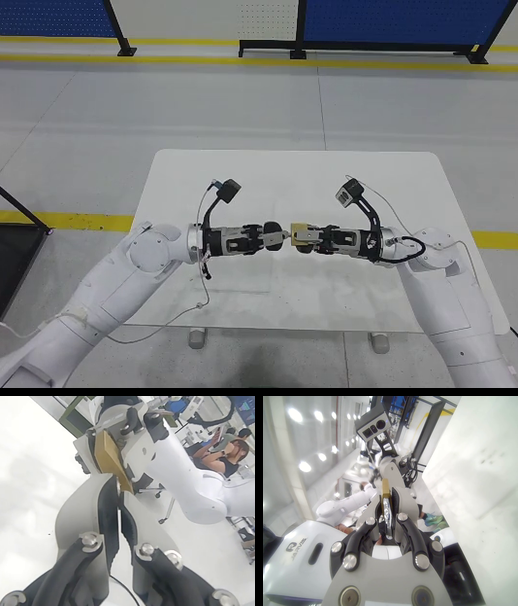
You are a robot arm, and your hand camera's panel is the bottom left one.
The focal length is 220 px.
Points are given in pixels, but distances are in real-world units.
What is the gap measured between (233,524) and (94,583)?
5.92m

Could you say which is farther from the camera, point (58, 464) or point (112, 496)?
point (58, 464)

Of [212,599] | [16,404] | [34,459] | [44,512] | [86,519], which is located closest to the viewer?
[212,599]

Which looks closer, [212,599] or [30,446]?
[212,599]

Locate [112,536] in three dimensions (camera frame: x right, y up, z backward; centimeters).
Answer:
(-0.8, -2.0, -12.0)

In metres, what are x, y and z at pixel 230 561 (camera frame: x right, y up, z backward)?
(1.774, -1.049, -3.709)

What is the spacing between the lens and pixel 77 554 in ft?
0.28

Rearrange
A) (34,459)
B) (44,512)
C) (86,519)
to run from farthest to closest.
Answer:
(34,459) → (44,512) → (86,519)

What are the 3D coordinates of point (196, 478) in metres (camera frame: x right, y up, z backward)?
(0.147, 0.049, -0.460)

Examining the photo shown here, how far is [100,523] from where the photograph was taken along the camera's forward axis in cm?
10.7

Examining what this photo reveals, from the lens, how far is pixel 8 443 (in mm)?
433

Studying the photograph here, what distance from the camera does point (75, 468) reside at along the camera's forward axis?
574 mm

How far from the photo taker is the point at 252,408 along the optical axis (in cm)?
433.0

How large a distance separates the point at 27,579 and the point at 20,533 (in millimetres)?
75

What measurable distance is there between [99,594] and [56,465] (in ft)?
1.53

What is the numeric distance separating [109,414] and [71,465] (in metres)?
0.37

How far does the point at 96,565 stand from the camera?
90 millimetres

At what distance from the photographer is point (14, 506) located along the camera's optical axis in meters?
0.36

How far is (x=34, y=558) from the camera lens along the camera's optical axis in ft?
1.12

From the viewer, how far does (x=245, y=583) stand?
142.16 inches

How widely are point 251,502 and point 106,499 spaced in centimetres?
45.3

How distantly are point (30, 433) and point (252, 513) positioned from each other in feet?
1.81

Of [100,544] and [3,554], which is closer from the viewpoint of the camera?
[100,544]
